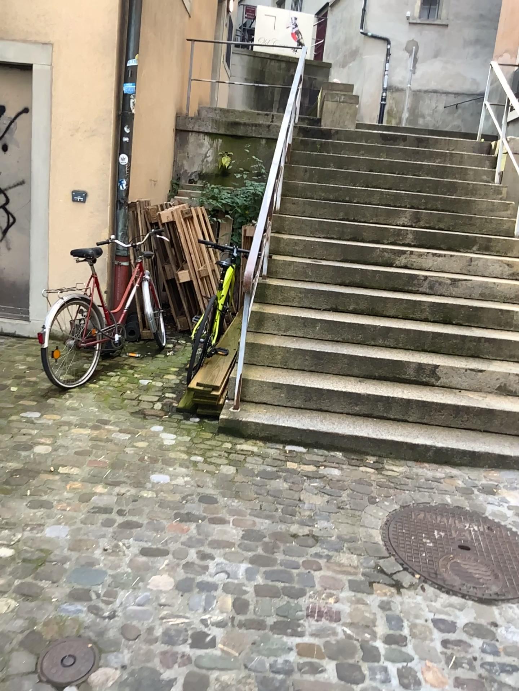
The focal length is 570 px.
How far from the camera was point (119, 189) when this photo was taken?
4.74 m

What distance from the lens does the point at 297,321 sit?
439 centimetres

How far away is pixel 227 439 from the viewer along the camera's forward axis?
346 centimetres

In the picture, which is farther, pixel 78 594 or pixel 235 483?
pixel 235 483

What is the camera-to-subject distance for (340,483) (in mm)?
3117

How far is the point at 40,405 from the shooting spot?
3.65 m

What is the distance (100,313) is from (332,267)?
195cm

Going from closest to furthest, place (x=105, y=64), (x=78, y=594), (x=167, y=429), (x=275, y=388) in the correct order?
(x=78, y=594), (x=167, y=429), (x=275, y=388), (x=105, y=64)

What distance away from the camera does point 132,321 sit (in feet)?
15.5

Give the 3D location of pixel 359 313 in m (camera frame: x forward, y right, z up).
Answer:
(4.54, 0.80, 0.20)

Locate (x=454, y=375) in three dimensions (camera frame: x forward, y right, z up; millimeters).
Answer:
(4043, 1376, -263)

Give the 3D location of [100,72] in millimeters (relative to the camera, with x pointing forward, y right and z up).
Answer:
(4480, -1235, 2069)

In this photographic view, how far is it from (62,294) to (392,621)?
3.73 meters

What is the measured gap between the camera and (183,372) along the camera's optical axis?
3.85 metres

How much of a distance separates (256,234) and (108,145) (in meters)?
1.38

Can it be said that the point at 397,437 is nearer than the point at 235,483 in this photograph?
No

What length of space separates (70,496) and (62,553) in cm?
42

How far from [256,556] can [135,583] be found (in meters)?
0.52

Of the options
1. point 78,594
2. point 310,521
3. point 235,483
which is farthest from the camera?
point 235,483

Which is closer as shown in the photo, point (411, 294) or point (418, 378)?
point (418, 378)

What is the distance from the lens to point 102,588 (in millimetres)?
2137

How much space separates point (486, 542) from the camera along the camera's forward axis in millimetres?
2697

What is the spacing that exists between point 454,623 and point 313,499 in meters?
0.93
